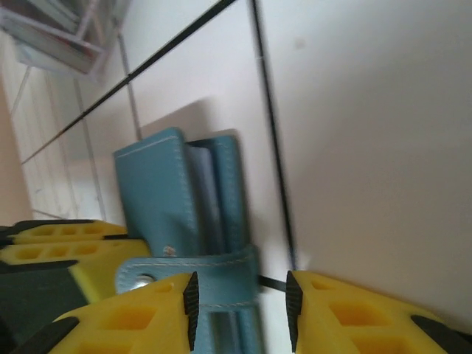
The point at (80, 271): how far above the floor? around 4.8 centimetres
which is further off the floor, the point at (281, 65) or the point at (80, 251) the point at (80, 251)
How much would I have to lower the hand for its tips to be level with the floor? around 1.7 centimetres
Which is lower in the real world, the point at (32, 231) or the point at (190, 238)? the point at (190, 238)
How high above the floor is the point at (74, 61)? around 1.9 centimetres
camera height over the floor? around 7.3 centimetres
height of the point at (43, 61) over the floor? around 3.5 centimetres
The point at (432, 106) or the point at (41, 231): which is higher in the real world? the point at (41, 231)
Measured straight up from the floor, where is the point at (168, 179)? around 1.6 centimetres
